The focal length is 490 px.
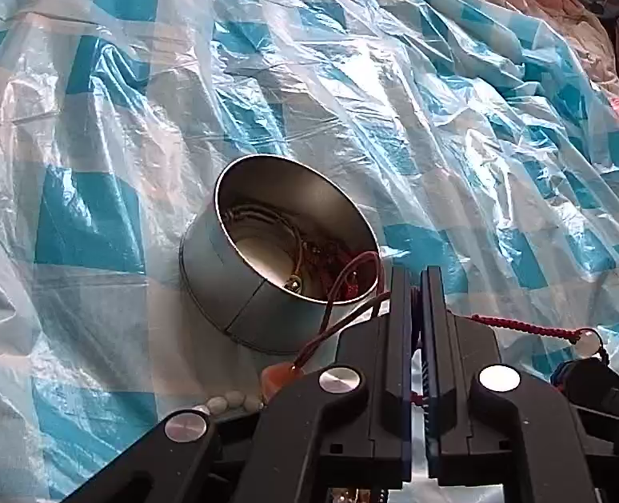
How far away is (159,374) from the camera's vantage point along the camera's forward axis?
0.693 ft

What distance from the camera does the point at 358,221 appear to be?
28.8 cm

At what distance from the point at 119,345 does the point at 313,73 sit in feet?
0.966

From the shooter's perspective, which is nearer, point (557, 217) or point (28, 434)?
point (28, 434)

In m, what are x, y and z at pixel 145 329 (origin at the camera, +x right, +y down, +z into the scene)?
(-0.076, 0.038, 0.219)

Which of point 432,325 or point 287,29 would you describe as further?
point 287,29

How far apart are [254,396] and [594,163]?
60.8cm

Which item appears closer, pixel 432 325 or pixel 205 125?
pixel 432 325

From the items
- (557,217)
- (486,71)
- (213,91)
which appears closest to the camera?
(213,91)

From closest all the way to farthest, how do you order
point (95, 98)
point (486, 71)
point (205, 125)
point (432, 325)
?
point (432, 325) → point (95, 98) → point (205, 125) → point (486, 71)

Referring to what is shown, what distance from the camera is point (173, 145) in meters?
0.292

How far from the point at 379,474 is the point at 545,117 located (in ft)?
2.245

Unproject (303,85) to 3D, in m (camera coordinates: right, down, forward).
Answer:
(-0.007, -0.133, 0.385)

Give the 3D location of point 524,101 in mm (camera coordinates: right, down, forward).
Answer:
(312, -216, 647)

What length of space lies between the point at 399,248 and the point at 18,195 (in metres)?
0.237

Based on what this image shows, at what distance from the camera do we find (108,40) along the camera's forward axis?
29.3 cm

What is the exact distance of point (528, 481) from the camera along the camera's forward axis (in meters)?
0.057

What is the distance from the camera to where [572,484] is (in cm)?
5.4

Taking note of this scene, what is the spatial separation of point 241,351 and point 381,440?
177 mm

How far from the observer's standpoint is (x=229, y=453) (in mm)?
78

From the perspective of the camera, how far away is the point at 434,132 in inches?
16.43

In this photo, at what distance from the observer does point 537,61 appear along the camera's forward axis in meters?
0.717

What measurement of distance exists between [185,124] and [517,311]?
0.885ft
